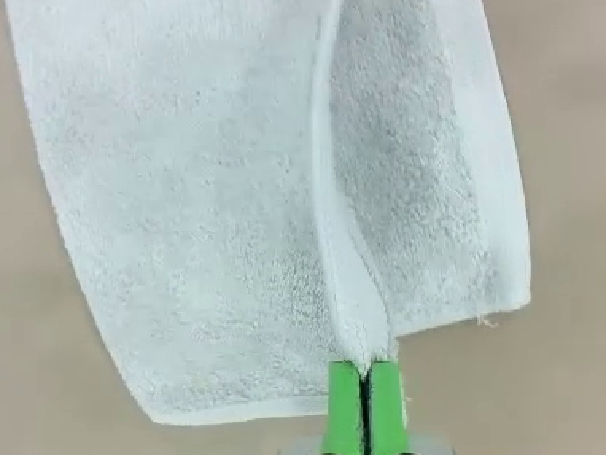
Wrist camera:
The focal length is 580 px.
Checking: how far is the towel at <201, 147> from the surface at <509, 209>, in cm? Around 12.3 cm.
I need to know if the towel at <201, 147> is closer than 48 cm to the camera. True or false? True.
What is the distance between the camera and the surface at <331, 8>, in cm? Around 20.1 cm.
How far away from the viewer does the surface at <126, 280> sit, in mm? Around 236 mm.
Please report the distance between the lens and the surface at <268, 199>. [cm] Around 22.3 cm.
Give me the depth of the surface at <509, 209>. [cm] Around 21.8 cm.
